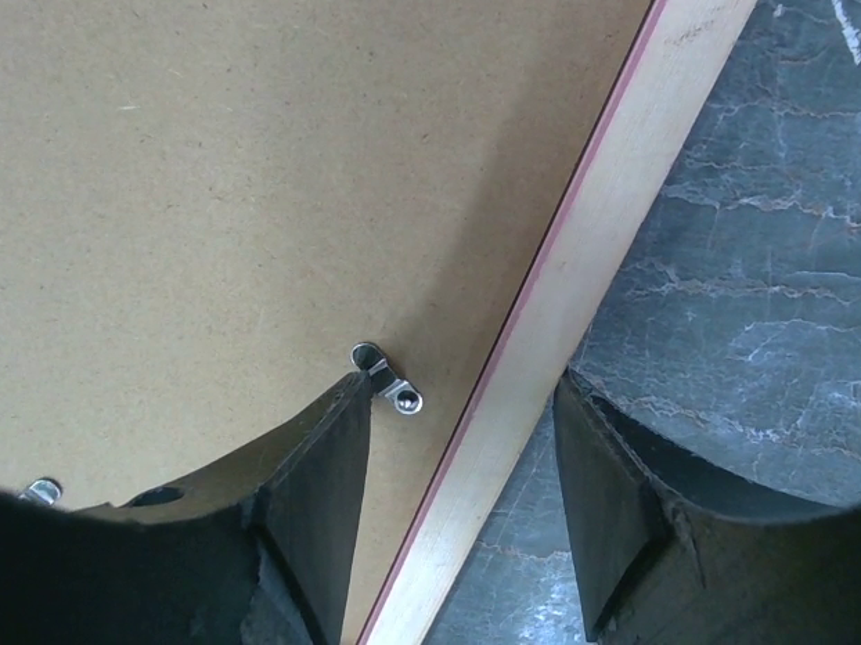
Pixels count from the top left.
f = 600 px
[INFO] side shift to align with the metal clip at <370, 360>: left 2.4 centimeters
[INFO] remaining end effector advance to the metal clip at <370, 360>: 0.7 centimeters
